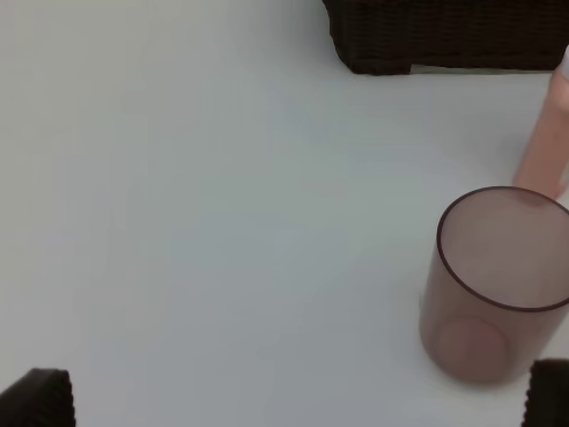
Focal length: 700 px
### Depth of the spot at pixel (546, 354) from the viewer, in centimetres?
39.7 cm.

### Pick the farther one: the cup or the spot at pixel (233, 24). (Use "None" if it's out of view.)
The spot at pixel (233, 24).

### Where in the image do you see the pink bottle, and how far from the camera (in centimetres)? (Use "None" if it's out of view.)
(568, 117), 40.5 cm

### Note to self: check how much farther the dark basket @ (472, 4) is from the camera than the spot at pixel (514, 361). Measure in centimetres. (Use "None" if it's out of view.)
12.5 cm.

